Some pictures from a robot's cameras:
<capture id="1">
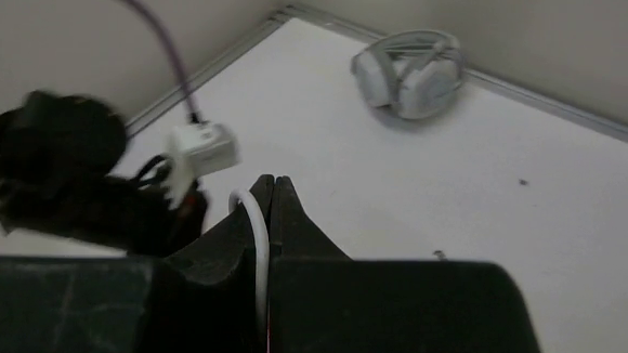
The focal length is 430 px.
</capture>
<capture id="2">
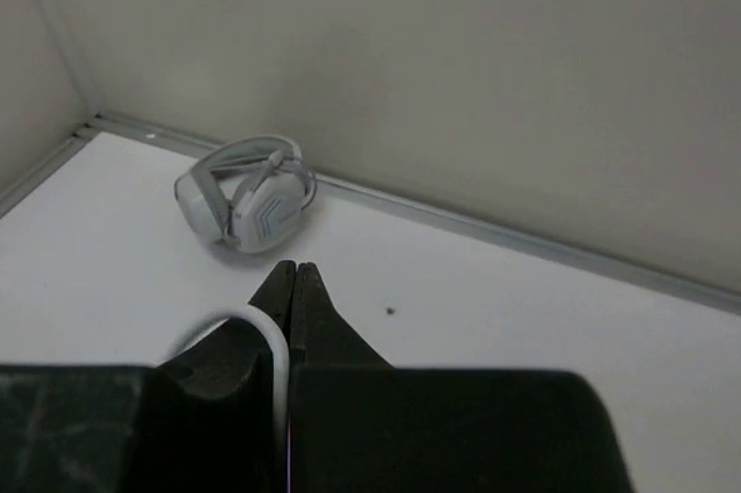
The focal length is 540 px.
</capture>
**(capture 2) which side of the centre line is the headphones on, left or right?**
left

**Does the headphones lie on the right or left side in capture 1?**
right

